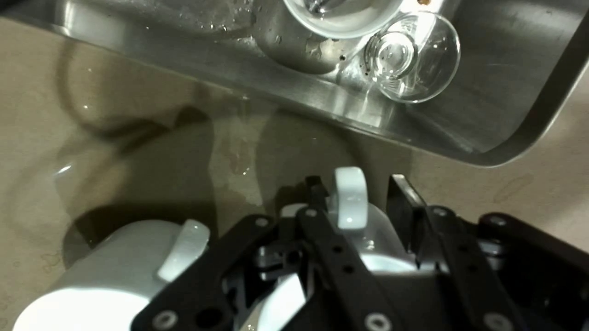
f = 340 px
Operator: Where along the depth axis is the surface at (80, 129), counting from the camera?
Robot: roughly 7.6 in
Operator: Depth reading at the surface at (67, 187)?
Robot: roughly 8.1 in
Operator: what depth is the surface at (572, 110) at
Robot: roughly 7.6 in
Operator: What's the camera's distance to the surface at (26, 70)?
Robot: roughly 7.1 in
Operator: How long would a straight line from the surface at (572, 110) to the surface at (451, 198) be?
Robot: roughly 3.2 in
Operator: How far does the camera sit from the surface at (451, 198)?
Robot: roughly 8.4 in
